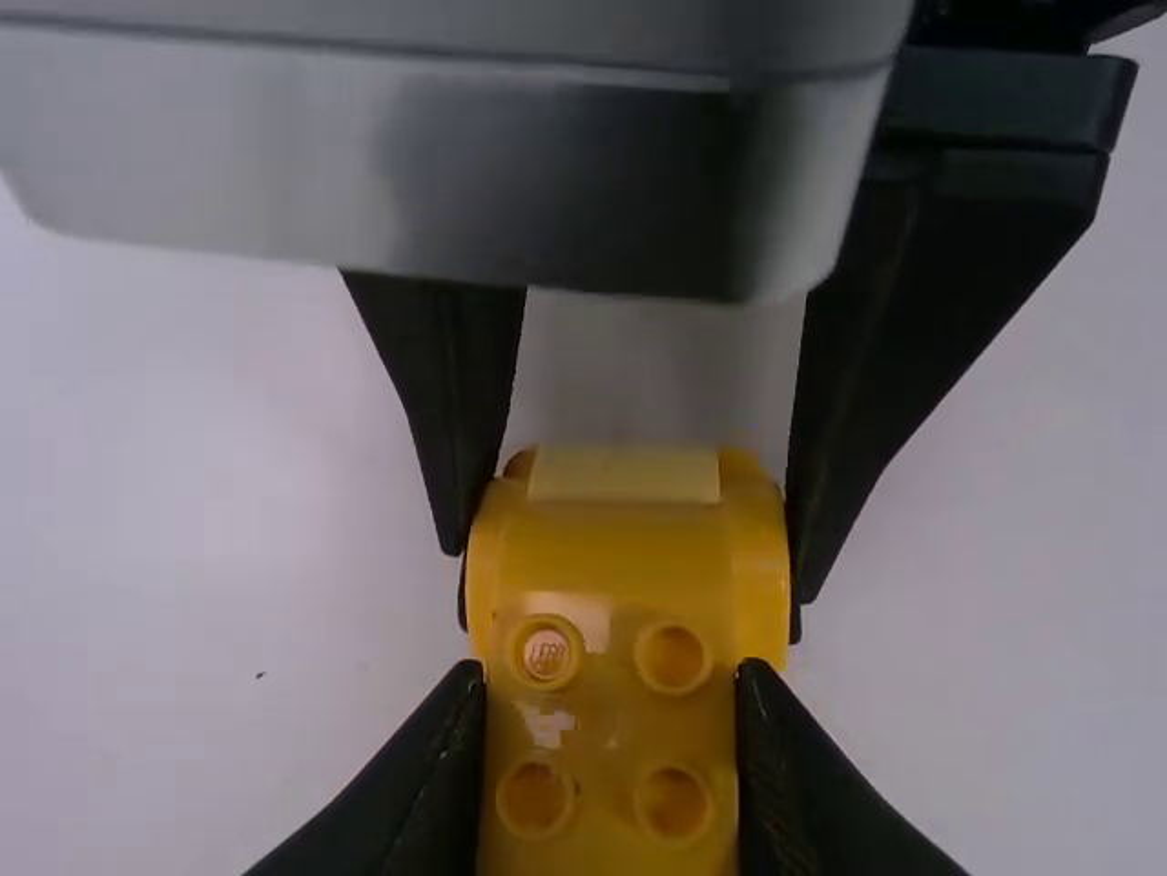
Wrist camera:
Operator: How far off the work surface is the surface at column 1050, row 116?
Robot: The surface at column 1050, row 116 is 0.088m above the work surface.
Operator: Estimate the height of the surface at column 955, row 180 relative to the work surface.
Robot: Relative to the work surface, the height of the surface at column 955, row 180 is 0.084m.
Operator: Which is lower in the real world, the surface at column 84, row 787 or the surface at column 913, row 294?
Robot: The one that's lower is the surface at column 84, row 787.
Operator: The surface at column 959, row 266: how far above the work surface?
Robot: Relative to the work surface, the height of the surface at column 959, row 266 is 0.076m.
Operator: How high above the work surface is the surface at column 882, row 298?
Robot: Measured up from the work surface, the surface at column 882, row 298 is at 0.071m.
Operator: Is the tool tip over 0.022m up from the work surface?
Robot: Yes.
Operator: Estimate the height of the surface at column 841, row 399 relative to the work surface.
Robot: Relative to the work surface, the height of the surface at column 841, row 399 is 0.057m.
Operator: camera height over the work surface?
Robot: The camera is 0.149m above the work surface.
